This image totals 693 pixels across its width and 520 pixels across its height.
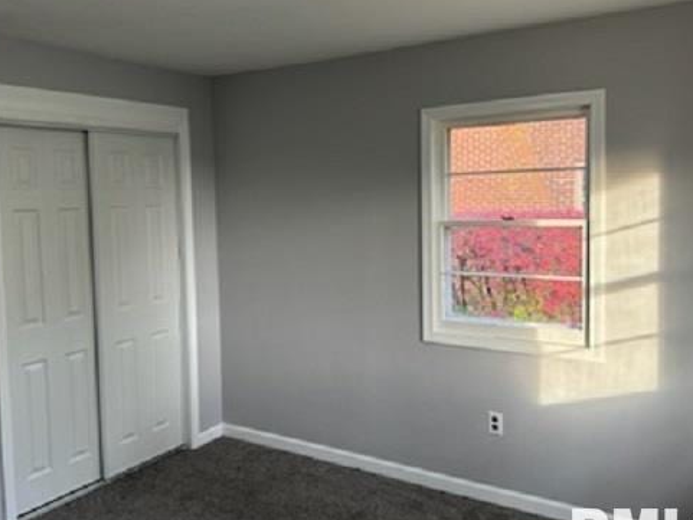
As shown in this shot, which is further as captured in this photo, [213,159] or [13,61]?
[213,159]

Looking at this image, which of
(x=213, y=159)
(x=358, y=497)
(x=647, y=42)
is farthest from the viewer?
(x=213, y=159)

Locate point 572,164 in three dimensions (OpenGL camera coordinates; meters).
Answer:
(1.05, 0.44, -3.03)

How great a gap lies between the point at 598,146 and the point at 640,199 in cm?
29

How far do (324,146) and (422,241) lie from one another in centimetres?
80

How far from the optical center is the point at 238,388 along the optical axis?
4165 millimetres

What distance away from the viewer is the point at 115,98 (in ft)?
11.3

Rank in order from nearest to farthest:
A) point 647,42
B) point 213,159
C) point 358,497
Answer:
point 647,42 → point 358,497 → point 213,159

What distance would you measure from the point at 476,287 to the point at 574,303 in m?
0.49

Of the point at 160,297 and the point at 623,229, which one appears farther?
the point at 160,297

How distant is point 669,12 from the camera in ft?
8.85

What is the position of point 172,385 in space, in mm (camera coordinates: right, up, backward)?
(-1068, -766, -3993)

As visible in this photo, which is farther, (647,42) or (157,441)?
(157,441)

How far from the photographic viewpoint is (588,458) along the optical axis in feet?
10.00

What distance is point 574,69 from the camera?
2.91 metres

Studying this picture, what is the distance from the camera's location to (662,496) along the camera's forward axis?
289cm

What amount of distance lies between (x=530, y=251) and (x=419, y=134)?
81 cm

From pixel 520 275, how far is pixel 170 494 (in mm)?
2121

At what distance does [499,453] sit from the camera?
129 inches

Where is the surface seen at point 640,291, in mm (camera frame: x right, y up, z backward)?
(1272, -136, -2863)

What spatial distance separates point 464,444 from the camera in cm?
338

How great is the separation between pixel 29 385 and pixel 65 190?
3.26 ft

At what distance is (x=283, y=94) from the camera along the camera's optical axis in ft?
12.4
